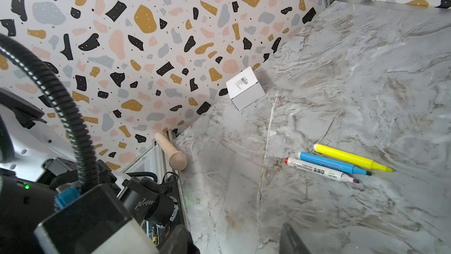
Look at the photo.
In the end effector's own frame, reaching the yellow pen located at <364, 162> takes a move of 8.5 in to the right, 4.4 in down and 8.0 in forward.
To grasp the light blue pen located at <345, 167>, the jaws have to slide right.
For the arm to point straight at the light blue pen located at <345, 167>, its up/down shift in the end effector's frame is 4.9 in down.
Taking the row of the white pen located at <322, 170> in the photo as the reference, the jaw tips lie below it.
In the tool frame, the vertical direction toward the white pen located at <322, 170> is down.
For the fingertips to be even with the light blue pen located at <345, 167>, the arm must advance 8.2 in.
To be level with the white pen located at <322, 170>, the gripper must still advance 8.6 in.
